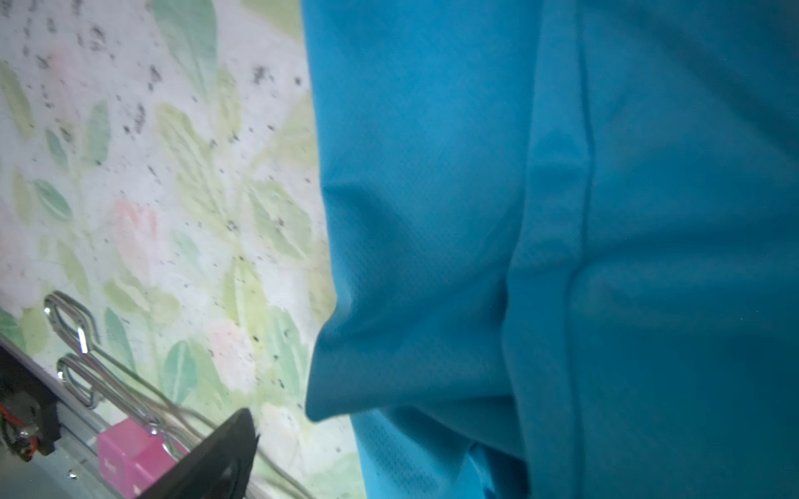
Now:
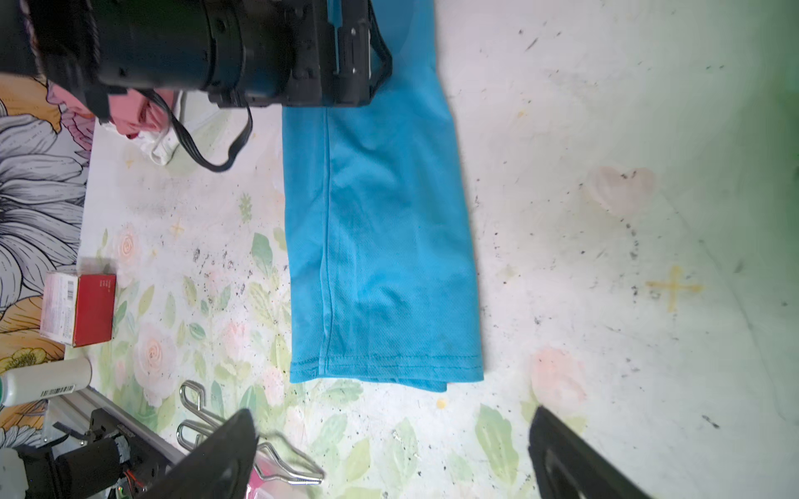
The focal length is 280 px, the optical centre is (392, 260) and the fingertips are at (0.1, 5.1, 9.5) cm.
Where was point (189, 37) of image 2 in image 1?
out of view
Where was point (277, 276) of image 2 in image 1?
[235, 100]
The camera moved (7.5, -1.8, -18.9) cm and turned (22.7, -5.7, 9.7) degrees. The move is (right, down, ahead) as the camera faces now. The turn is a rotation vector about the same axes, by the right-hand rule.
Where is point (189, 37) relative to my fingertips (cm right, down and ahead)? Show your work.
Same point in image 1: out of view, so can't triangulate
Depth by eye ≈ 14.2 cm
Right of the camera ≈ -10.3 cm
Down from the camera ≈ -10.6 cm
From the fingertips = (right, down, depth) − fingertips = (-10.3, -10.6, 14.2) − (0.1, 5.1, 9.5) = (-10.4, -15.7, 4.7) cm
Between the fingers? no
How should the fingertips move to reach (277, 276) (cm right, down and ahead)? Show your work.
Same point in image 1: (235, 100)
Lens distortion: small, but non-square pixels can throw off triangulation
Depth by eye ≈ 31.7 cm
Right of the camera = (x − centre x) × depth ÷ focal length = (277 − 392) × 31.7 ÷ 280 = -13.0 cm
Down from the camera = (y − centre y) × depth ÷ focal length = (276 − 260) × 31.7 ÷ 280 = 1.8 cm
From the fingertips = (right, down, depth) − fingertips = (-13.0, 1.8, 31.7) − (0.1, 5.1, 9.5) = (-13.1, -3.3, 22.2) cm
Between the fingers? no
